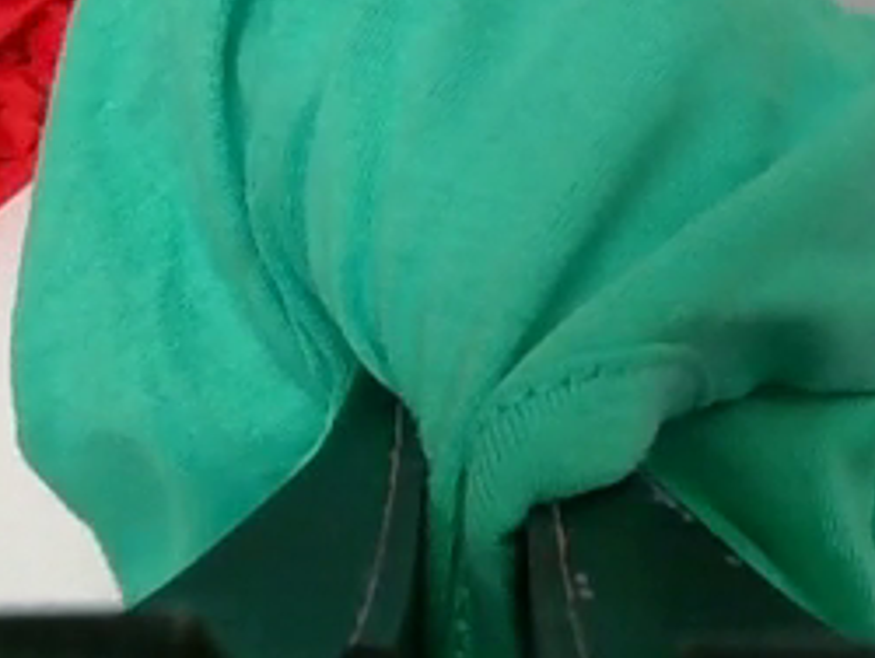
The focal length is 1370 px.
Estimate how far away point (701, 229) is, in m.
0.126
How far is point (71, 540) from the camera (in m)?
0.502
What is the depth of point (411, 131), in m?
0.128
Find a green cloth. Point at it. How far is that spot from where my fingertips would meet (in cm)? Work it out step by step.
Where the fingertips would meet: pixel (477, 375), depth ≈ 14.9 cm
Green cloth: pixel (460, 99), depth ≈ 12.9 cm
Forward = object depth - fingertip depth = 12.9 - 14.9 = -2.0 cm
Right of the fingertips ≈ -0.1 cm
Down from the fingertips ≈ -2.8 cm
Total distance = sqrt(forward^2 + right^2 + down^2) = sqrt((-2.0)^2 + (-0.1)^2 + (-2.8)^2) = 3.4 cm
